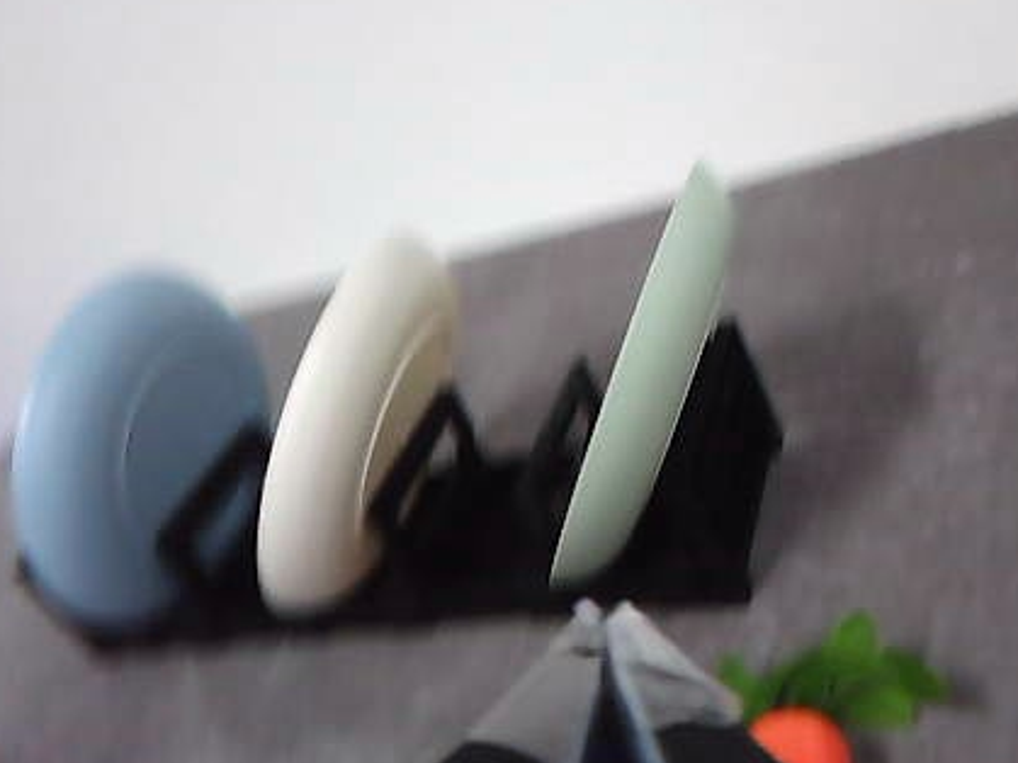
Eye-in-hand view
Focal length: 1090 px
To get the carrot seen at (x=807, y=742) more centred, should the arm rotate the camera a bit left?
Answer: No
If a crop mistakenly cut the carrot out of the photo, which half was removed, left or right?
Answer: Right
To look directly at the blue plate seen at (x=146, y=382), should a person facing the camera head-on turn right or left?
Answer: Right
